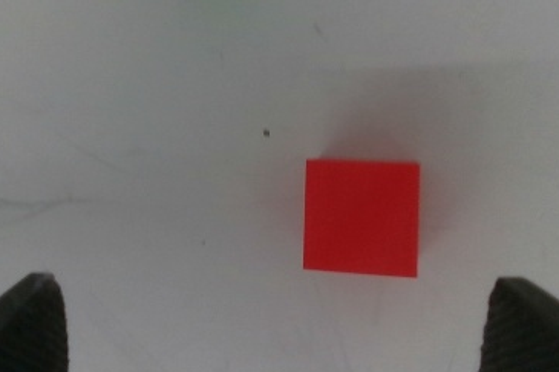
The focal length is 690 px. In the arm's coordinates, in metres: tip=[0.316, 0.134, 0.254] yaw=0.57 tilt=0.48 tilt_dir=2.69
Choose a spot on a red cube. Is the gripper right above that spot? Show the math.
Red cube: pixel (363, 216)
Going straight down, the gripper lands at: (366, 236)
Gap right in the image ≈ 0.000 m
Gap up in the image ≈ 0.009 m
Image right, in the arm's axes = (cos(yaw), sin(yaw)) = (cos(0.57), sin(0.57)) = (0.842, 0.540)
Image up, in the arm's axes = (-sin(yaw), cos(yaw)) = (-0.540, 0.842)
Move = gap right * image right + gap up * image up = 0.000 * (0.842, 0.540) + 0.009 * (-0.540, 0.842) = (-0.005, 0.008) m
Goal = tip + move = (0.316, 0.134) + (-0.005, 0.008) = (0.311, 0.142) m
Length of the move = sqrt((-0.005)^2 + 0.008^2) = 0.009 m
Lined up (within 0.02 m)? 0.009 < 0.02, so yes
